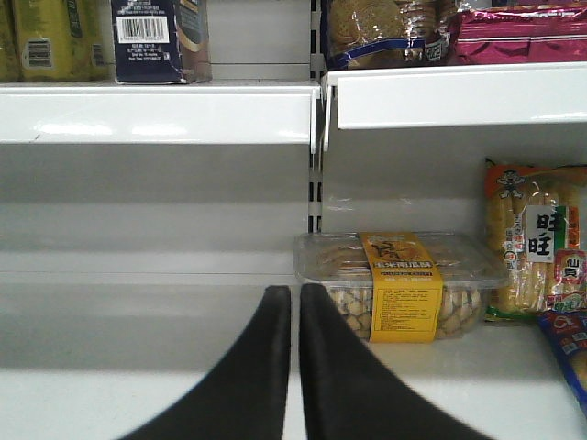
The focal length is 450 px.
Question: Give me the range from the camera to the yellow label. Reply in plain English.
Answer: From where the picture was taken, the yellow label is about 19.1 in away.

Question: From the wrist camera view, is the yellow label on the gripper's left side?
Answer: No

